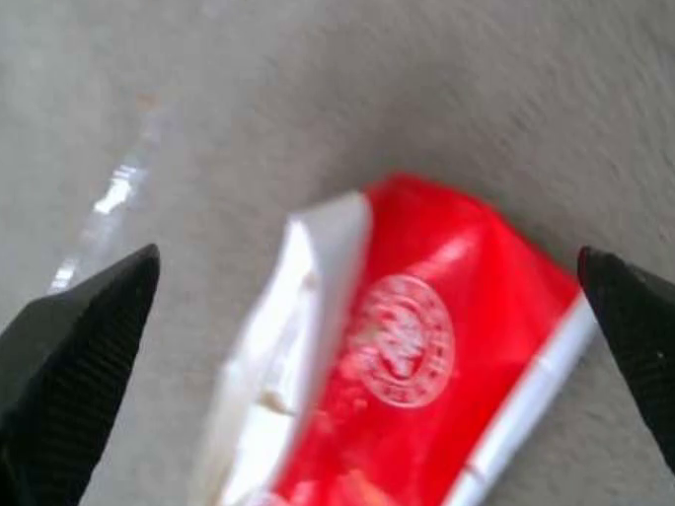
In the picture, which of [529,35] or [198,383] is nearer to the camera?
[529,35]

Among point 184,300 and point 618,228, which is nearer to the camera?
point 618,228

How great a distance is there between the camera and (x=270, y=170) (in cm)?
22.4

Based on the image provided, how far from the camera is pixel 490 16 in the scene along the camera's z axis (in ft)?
0.567

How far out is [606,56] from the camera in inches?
6.15

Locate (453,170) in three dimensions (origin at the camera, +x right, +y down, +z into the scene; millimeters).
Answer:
(43, -23, 181)

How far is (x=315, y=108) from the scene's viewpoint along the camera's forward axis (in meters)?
0.210

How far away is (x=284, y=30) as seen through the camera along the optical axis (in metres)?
0.217

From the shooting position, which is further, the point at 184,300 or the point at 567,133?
the point at 184,300

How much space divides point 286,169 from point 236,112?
37mm

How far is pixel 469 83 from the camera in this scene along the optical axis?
0.581 ft

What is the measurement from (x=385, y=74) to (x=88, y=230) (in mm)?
208

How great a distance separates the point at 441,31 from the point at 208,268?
0.141 m

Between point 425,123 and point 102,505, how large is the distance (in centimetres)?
26.9

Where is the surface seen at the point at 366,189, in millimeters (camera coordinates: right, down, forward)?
(12, -19, 193)

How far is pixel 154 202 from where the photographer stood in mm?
265

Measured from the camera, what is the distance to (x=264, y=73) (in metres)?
0.223
